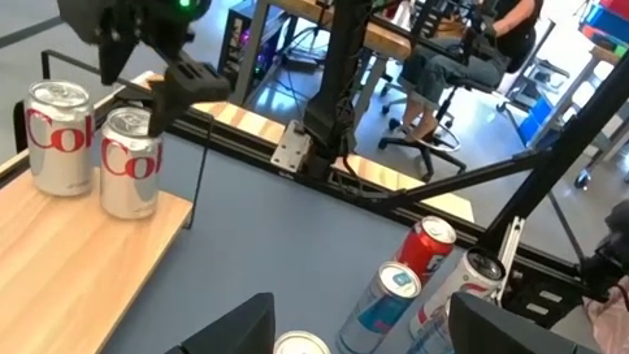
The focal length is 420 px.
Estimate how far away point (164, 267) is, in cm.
54.7
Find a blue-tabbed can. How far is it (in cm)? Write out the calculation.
Location: (393, 290)
Edge pixels: (360, 299), (393, 324)
Span in pixels = √((393 - 360)² + (324 - 299)²) = 41 px
Real span ≈ 4.9 cm
Distance = focal length · real span / span in pixels = 420 · 4.9 / 41 = 50.2 cm
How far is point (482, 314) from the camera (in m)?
0.090
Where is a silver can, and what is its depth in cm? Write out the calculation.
Location: (130, 149)
Edge pixels: (129, 219), (133, 107)
Span in pixels = √((133 - 129)² + (219 - 107)²) = 112 px
Real span ≈ 13.5 cm
Distance = focal length · real span / span in pixels = 420 · 13.5 / 112 = 50.6 cm
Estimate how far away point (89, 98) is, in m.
0.469
